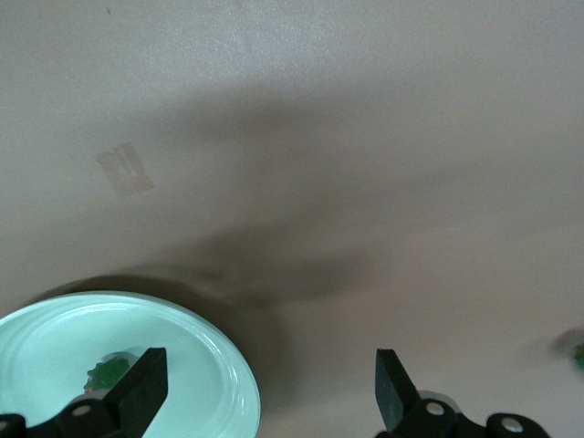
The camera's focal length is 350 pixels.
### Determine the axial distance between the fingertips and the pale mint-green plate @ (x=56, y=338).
74 mm

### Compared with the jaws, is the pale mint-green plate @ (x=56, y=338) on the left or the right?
left

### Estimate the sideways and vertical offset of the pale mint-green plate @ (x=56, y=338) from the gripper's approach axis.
153 mm left, 23 mm down

